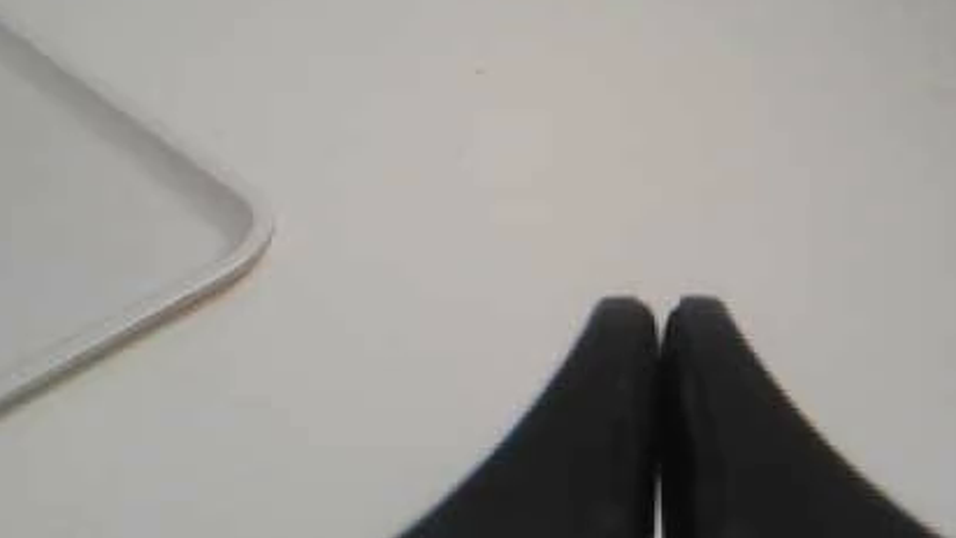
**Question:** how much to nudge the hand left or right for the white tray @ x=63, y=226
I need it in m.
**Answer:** left: 0.207m

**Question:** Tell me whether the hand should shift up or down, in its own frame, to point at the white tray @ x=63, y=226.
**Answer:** down

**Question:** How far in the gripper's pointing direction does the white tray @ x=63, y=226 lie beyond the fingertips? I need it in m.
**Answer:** 0.279m

